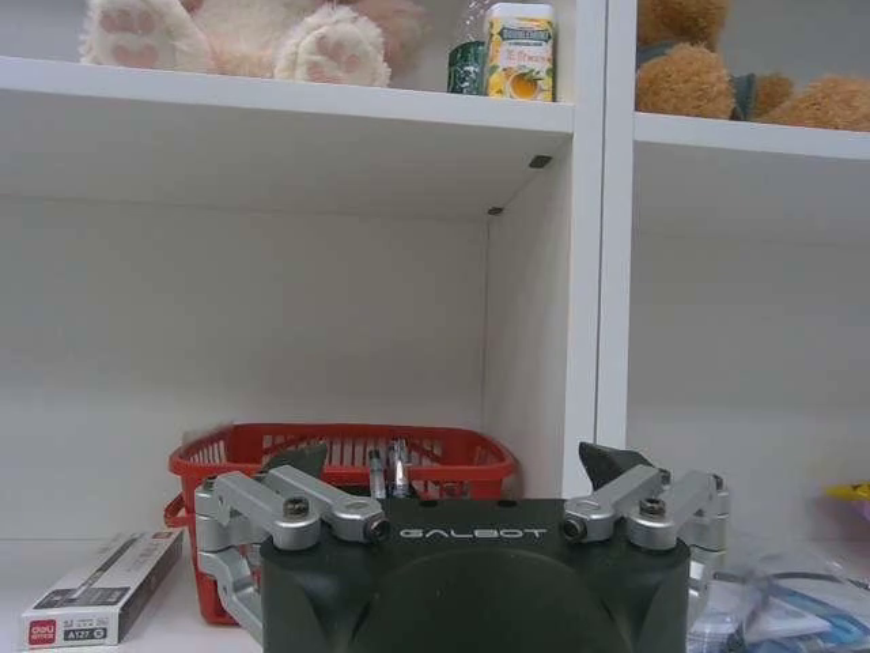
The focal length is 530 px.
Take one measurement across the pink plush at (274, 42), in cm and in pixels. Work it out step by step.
Physical span ≈ 24.1 cm
Endpoints: (83, 42), (419, 42)
Span in pixels = 419 - 83 = 336 px
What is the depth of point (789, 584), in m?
0.393
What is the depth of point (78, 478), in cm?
50.3
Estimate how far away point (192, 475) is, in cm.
34.3
